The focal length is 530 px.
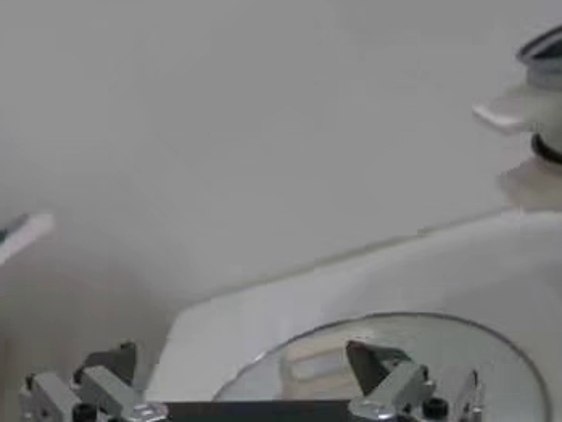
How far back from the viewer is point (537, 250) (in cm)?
59.2

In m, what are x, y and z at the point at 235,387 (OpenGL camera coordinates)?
(-0.046, -0.175, -0.520)

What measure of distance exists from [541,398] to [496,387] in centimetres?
3.2

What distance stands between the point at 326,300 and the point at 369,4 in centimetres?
35.8

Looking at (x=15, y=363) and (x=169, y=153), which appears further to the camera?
(x=15, y=363)

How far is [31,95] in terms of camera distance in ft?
2.287

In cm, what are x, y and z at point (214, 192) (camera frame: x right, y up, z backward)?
(-9.3, 2.5, -72.9)

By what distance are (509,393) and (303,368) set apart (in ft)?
0.496

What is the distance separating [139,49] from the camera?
2.218 feet

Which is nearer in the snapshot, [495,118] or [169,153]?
[495,118]

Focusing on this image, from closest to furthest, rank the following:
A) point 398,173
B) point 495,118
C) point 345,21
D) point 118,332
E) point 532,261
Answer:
point 495,118, point 532,261, point 345,21, point 398,173, point 118,332

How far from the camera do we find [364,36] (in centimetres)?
66.5

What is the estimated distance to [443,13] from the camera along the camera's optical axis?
65.6cm

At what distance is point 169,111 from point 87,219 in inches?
7.99

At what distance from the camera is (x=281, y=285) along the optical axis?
729mm

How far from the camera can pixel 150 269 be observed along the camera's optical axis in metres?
0.765

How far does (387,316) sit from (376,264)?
138 millimetres

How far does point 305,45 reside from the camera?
67.1 cm

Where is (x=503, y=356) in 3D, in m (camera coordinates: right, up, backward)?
(0.177, -0.117, -0.445)

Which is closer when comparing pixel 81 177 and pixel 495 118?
pixel 495 118

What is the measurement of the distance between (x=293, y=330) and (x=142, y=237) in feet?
0.924

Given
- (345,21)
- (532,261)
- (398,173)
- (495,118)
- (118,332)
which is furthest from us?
(118,332)

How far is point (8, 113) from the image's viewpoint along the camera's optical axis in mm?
706
